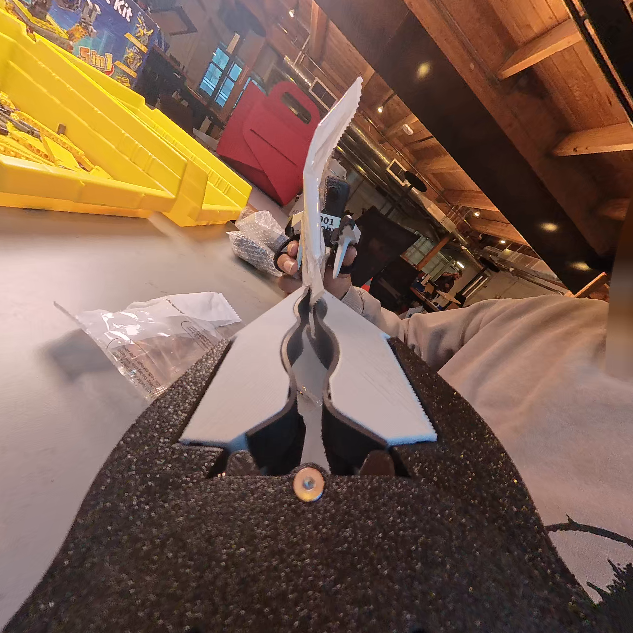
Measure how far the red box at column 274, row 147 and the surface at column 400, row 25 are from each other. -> Around 352.4 centimeters.
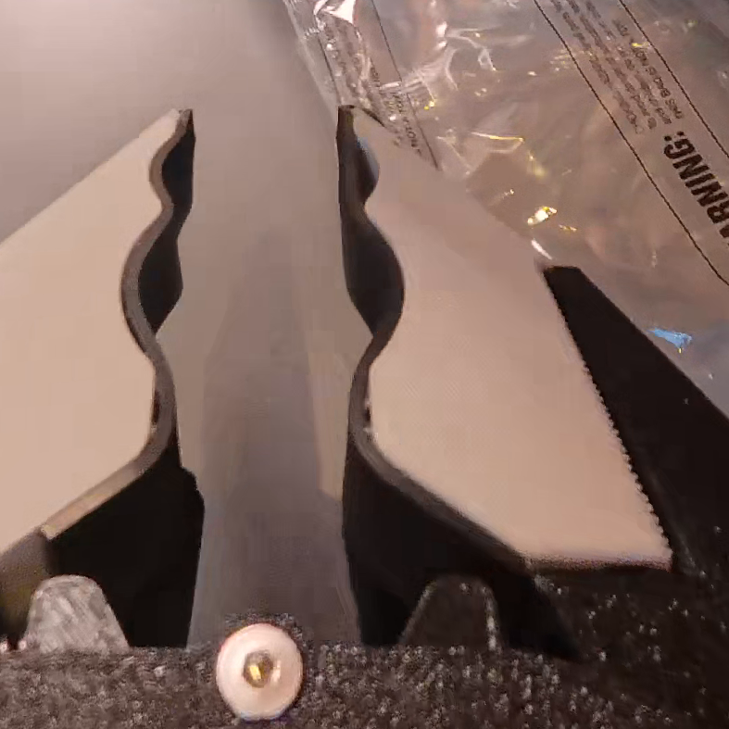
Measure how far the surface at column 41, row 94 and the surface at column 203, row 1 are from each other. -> Around 5.5 centimeters.
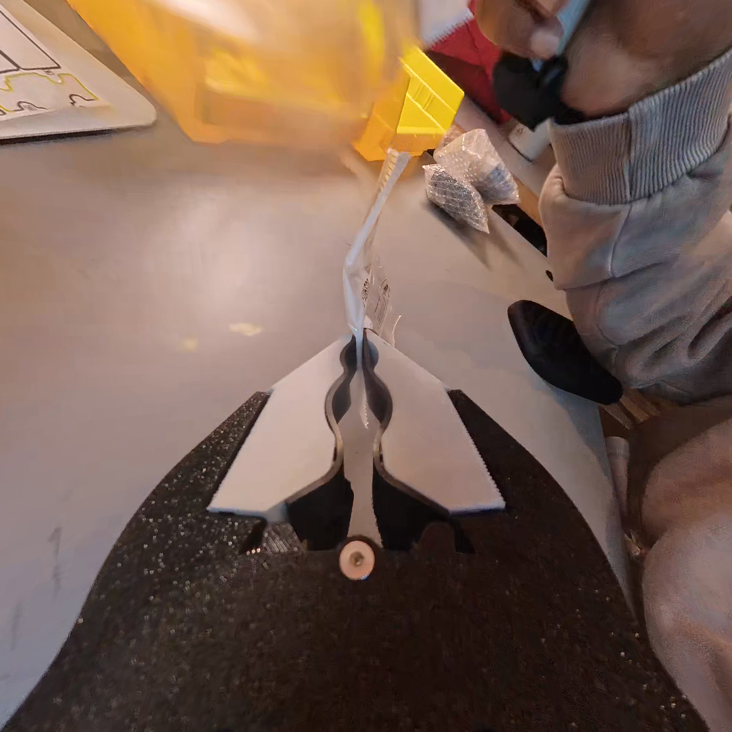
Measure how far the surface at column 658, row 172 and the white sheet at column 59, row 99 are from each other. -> Around 38.5 centimeters.
